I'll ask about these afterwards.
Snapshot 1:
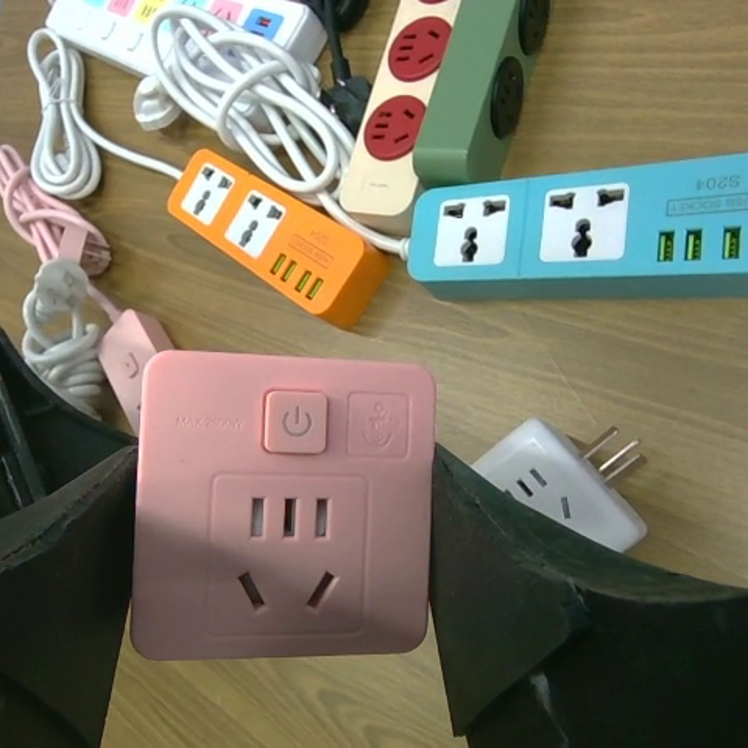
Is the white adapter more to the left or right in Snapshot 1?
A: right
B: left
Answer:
A
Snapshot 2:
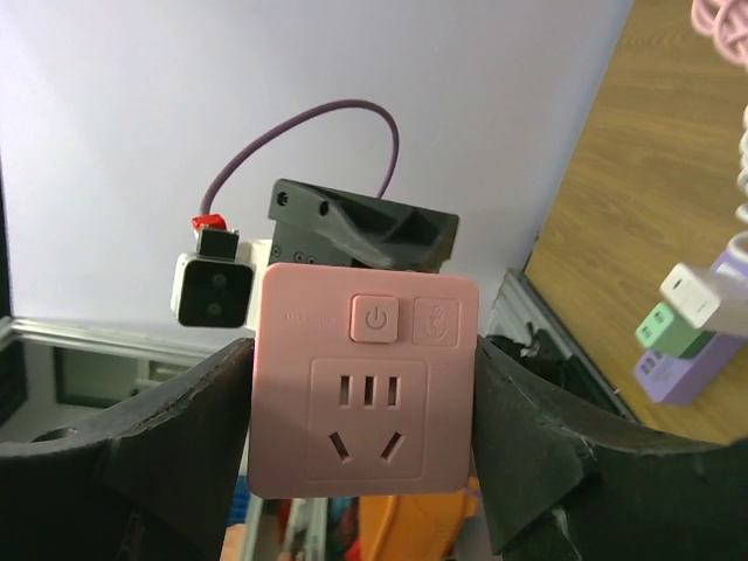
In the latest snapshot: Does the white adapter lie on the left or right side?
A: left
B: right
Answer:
B
